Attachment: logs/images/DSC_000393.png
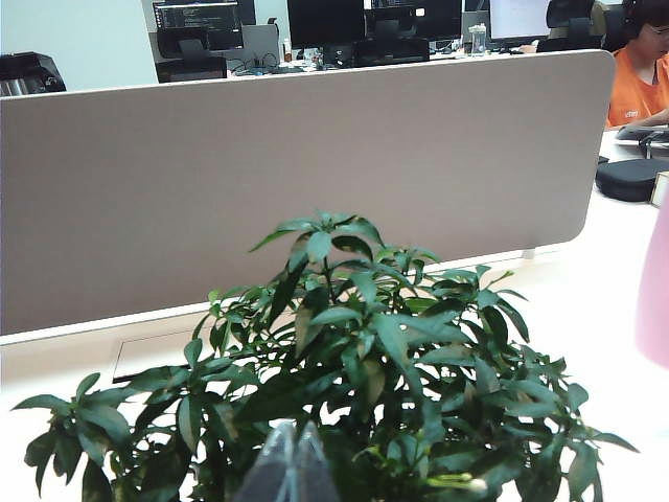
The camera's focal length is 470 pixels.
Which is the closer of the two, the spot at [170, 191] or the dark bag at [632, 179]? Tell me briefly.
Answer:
The spot at [170, 191] is closer to the camera.
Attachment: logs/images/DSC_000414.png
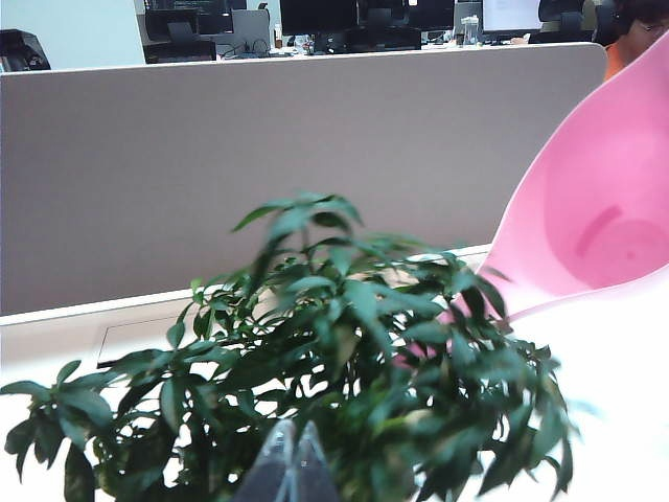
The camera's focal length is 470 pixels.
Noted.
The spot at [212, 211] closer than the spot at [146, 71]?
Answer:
no
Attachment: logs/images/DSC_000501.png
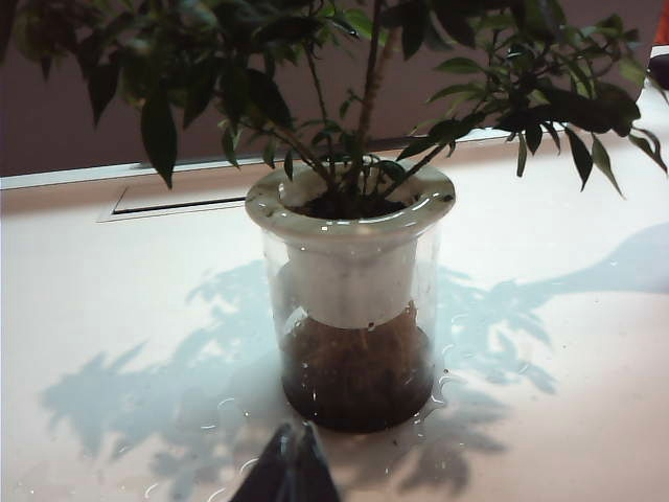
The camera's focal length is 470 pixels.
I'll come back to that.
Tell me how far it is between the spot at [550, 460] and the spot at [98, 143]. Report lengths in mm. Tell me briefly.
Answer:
Roughly 660 mm.
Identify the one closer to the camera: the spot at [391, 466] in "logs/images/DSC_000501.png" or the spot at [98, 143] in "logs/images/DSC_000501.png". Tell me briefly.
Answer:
The spot at [391, 466] in "logs/images/DSC_000501.png" is nearer the lens.
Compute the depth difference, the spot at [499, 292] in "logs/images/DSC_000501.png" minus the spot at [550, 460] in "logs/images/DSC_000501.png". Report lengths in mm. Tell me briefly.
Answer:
Estimated 140 mm.
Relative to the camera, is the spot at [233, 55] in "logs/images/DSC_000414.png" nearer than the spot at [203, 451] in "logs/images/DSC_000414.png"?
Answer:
no
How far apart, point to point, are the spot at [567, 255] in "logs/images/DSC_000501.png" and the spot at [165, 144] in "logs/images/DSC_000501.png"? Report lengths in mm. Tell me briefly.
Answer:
Just about 387 mm.
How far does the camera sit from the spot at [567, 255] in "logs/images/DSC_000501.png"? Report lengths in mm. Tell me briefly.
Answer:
I'd estimate 446 mm.
